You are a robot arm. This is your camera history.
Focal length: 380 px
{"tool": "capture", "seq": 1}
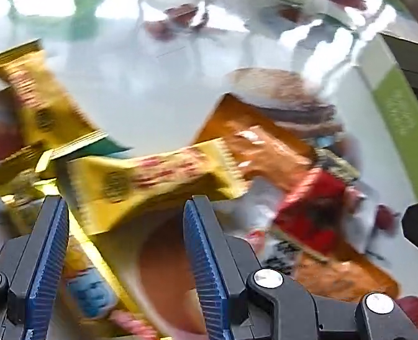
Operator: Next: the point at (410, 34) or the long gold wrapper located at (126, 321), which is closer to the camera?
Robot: the long gold wrapper located at (126, 321)
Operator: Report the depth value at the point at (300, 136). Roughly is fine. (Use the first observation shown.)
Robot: 10 inches
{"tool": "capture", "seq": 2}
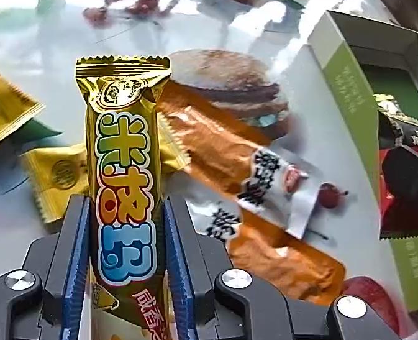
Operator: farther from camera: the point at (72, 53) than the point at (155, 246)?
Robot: yes
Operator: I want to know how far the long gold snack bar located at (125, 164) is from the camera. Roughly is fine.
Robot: 5 inches
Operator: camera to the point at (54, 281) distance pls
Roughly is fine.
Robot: 3 inches
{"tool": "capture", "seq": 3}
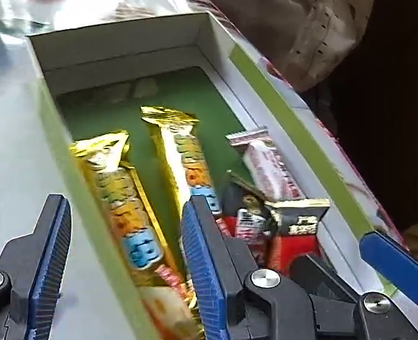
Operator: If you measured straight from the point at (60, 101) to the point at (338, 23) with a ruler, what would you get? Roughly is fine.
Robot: 20 inches
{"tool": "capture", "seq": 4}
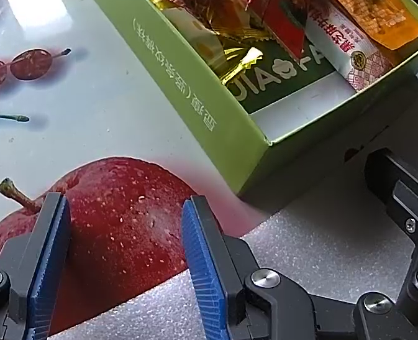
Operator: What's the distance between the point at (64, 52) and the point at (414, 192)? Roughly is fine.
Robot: 6 inches
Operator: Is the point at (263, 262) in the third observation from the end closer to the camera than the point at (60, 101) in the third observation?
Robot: yes
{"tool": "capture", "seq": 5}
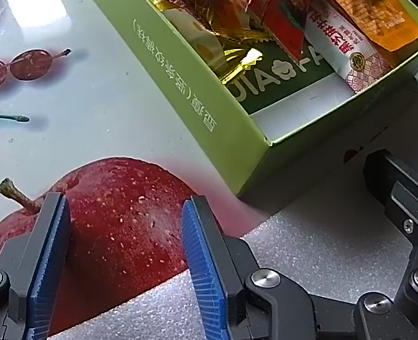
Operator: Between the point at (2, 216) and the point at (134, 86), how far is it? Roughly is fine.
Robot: 3 inches
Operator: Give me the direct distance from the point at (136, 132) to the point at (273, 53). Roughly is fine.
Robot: 3 inches
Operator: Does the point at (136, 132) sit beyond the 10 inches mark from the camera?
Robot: no
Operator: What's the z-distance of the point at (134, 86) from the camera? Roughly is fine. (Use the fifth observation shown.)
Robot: 6 inches
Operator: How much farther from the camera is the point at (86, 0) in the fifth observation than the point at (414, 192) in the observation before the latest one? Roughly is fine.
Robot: 2 inches
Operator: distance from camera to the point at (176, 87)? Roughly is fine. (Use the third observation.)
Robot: 11 inches
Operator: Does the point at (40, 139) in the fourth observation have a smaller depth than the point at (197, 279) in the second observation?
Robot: no
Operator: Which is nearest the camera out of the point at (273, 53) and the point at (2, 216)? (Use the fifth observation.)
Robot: the point at (2, 216)
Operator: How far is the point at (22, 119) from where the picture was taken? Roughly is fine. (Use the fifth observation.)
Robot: 5 inches
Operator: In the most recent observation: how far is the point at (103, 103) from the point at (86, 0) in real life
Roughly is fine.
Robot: 3 inches
